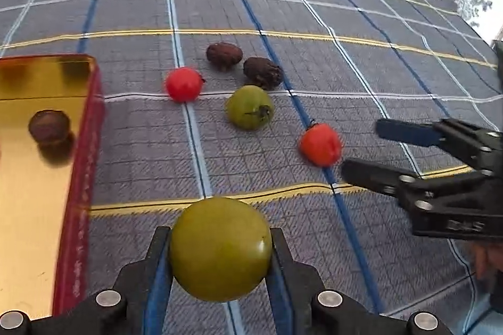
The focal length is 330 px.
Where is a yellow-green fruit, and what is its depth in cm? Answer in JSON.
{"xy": [220, 252], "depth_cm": 9.5}
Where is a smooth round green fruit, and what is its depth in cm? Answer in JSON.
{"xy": [249, 109], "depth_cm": 25.2}
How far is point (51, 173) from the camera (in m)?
0.225
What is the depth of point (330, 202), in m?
0.238
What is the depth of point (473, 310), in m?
0.186
